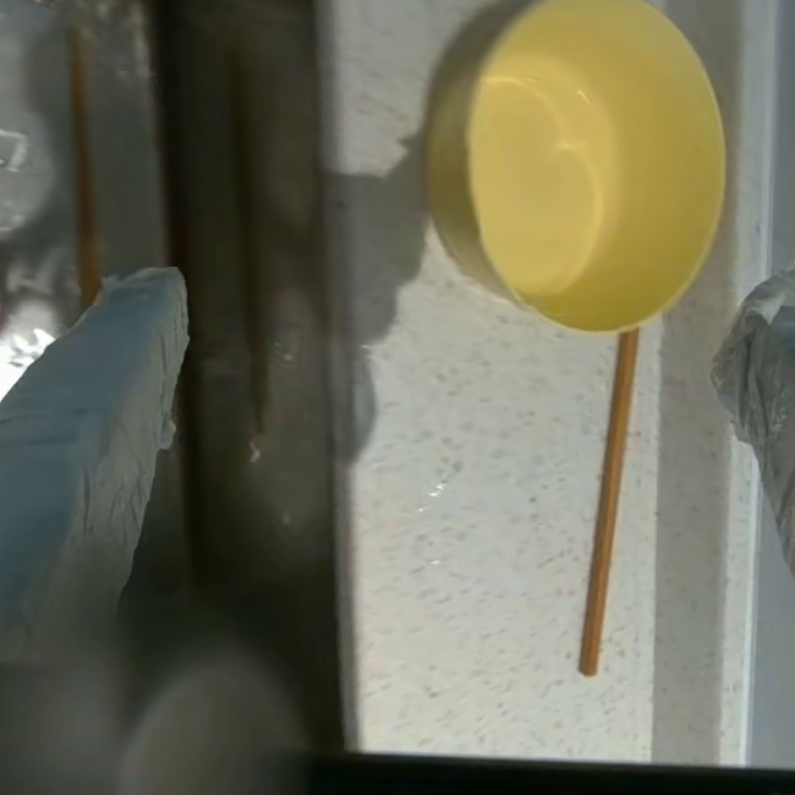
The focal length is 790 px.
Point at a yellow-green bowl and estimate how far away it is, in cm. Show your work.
Pixel: (592, 158)
Endpoints: (426, 161), (725, 161)
Span in the image = 725 - 426 = 299 px
Actual span ≈ 11.8 cm
Depth = focal length × actual span / span in the image = 790 × 11.8 / 299 = 31.2 cm
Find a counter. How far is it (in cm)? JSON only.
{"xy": [458, 550], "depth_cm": 32.7}
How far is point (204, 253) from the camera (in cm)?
42.1
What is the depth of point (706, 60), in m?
0.326
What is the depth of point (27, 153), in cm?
43.9
